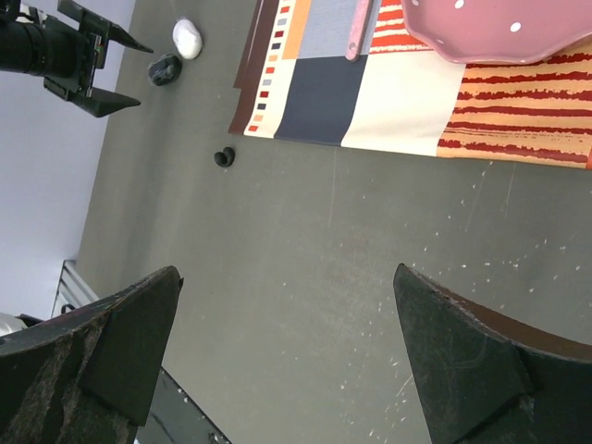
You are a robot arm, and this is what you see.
the surface at 424,270 camera distance - 281 mm
the surface at 286,96 camera distance - 395 mm
the surface at 364,275 camera distance - 313 mm
the surface at 235,267 camera distance - 422 mm
the surface at 453,189 camera distance - 272 mm
the surface at 569,151 camera distance - 217 mm
